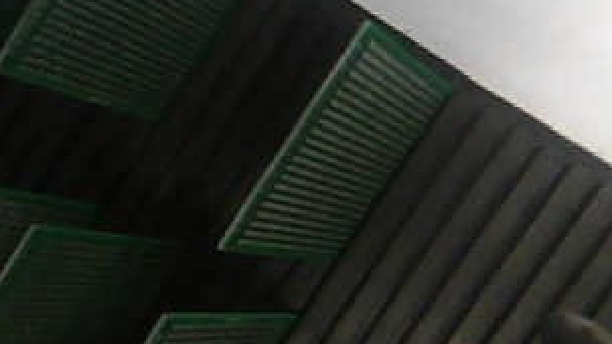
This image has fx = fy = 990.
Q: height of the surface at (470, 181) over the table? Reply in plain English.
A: It's 0.032 m up.
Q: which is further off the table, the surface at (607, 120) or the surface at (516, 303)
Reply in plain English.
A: It's the surface at (516, 303).
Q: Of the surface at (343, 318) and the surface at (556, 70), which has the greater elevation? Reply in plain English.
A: It's the surface at (343, 318).
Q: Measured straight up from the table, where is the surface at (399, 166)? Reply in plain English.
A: It's 0.029 m up.
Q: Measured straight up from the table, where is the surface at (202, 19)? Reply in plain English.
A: Its height is 0.041 m.
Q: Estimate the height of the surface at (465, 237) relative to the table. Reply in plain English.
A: Its height is 0.031 m.
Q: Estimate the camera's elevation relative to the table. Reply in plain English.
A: The camera is at 0.320 m.
